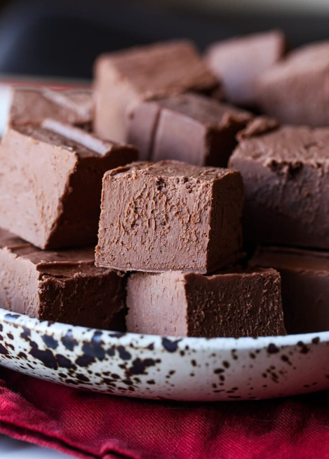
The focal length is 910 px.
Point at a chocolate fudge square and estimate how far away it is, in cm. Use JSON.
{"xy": [206, 303], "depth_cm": 20.4}
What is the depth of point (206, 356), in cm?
18.6
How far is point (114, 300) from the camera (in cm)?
22.3
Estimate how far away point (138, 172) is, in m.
0.21
